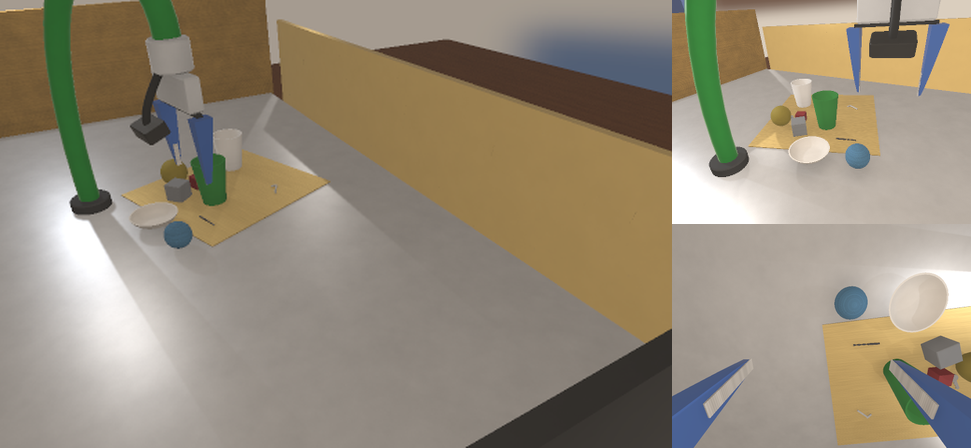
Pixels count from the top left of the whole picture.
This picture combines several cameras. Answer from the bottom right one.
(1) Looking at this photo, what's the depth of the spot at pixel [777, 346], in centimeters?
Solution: 28.5 centimeters.
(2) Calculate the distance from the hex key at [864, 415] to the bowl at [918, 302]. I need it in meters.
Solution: 0.300 meters.
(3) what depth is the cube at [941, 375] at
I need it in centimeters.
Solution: 27.4 centimeters.
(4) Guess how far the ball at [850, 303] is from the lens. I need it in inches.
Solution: 7.9 inches.
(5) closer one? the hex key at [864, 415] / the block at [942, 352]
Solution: The block.
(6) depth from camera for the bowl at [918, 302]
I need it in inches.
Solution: 9.8 inches.
